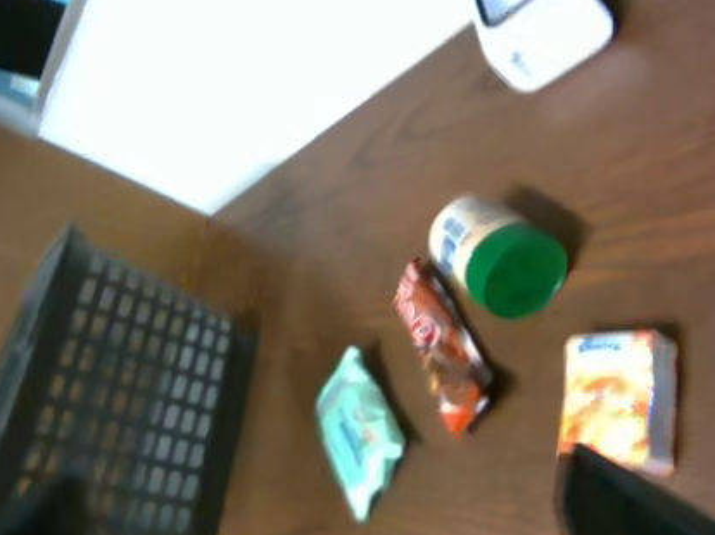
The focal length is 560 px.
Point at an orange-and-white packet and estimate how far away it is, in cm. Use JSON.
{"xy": [458, 373], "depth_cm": 41.0}
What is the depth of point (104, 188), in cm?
99.4
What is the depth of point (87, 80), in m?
0.848
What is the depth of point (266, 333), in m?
0.749
